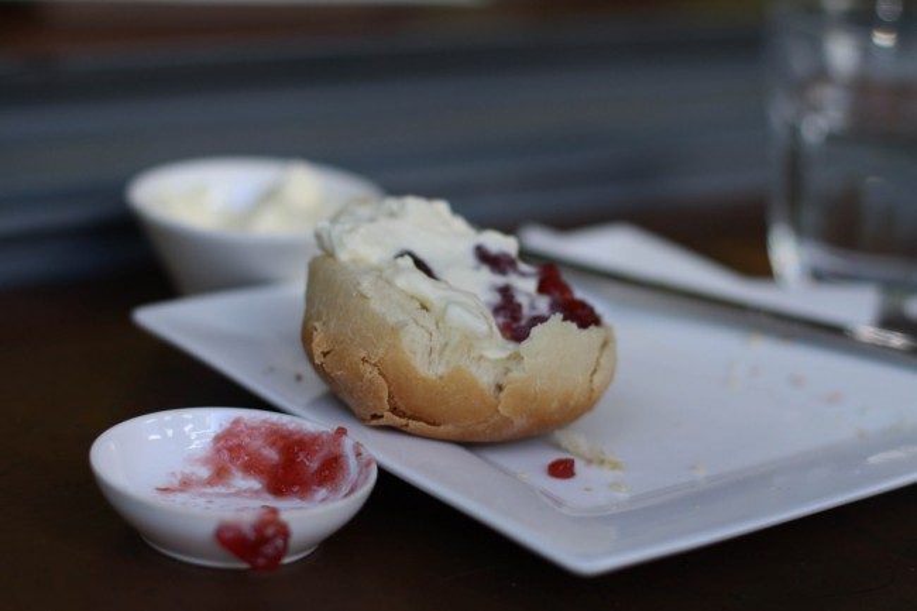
1. Tell me if the jam residue in dish at pixel (270, 477) would slide into a 1.8 cm opening without touching the sides. True or false?
false
2. Need to know the nearer one: the white clotted cream spread at pixel (440, 254) or the white bowl at pixel (202, 512).
white bowl
3. The length of the golden scone crust at pixel (438, 363) is what in centimeters? Digits only.
7.5
